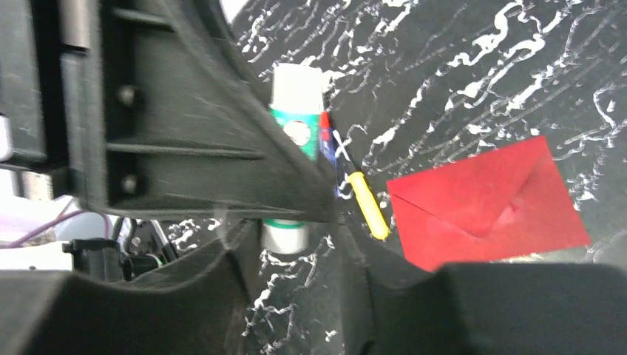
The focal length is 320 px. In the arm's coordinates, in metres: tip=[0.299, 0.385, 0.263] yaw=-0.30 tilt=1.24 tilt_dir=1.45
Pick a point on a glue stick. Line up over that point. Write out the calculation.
Glue stick: pixel (296, 106)
Where the gripper would land: (297, 218)
Offset right in the image: about 0.023 m
Offset up in the image: about 0.032 m
Image right, in the arm's axes = (cos(yaw), sin(yaw)) = (cos(-0.30), sin(-0.30)) = (0.955, -0.296)
Image up, in the arm's axes = (-sin(yaw), cos(yaw)) = (0.296, 0.955)
Move = offset right * image right + offset up * image up = 0.023 * (0.955, -0.296) + 0.032 * (0.296, 0.955) = (0.031, 0.024) m
Goal = tip + move = (0.299, 0.385) + (0.031, 0.024) = (0.330, 0.409) m
Distance to move = sqrt(0.031^2 + 0.024^2) = 0.039 m
Lined up before the move (within 0.02 m)? 0.039 >= 0.02, so no
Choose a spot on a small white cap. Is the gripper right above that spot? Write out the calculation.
Small white cap: pixel (296, 81)
Where the gripper would land: (297, 218)
Offset right in the image: about 0.024 m
Offset up in the image: about 0.040 m
Image right, in the arm's axes = (cos(yaw), sin(yaw)) = (cos(-0.30), sin(-0.30)) = (0.955, -0.296)
Image up, in the arm's axes = (-sin(yaw), cos(yaw)) = (0.296, 0.955)
Move = offset right * image right + offset up * image up = 0.024 * (0.955, -0.296) + 0.040 * (0.296, 0.955) = (0.035, 0.031) m
Goal = tip + move = (0.299, 0.385) + (0.035, 0.031) = (0.334, 0.416) m
Distance to move = sqrt(0.035^2 + 0.031^2) = 0.047 m
Lined up (within 0.02 m)? 0.047 >= 0.02, so no
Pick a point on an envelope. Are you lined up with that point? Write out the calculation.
Envelope: pixel (484, 210)
Where the gripper would land: (297, 218)
Offset right in the image: about 0.083 m
Offset up in the image: about 0.041 m
Image right, in the arm's axes = (cos(yaw), sin(yaw)) = (cos(-0.30), sin(-0.30)) = (0.955, -0.296)
Image up, in the arm's axes = (-sin(yaw), cos(yaw)) = (0.296, 0.955)
Move = offset right * image right + offset up * image up = 0.083 * (0.955, -0.296) + 0.041 * (0.296, 0.955) = (0.091, 0.015) m
Goal = tip + move = (0.299, 0.385) + (0.091, 0.015) = (0.390, 0.400) m
Distance to move = sqrt(0.091^2 + 0.015^2) = 0.092 m
Lined up (within 0.02 m)? 0.092 >= 0.02, so no
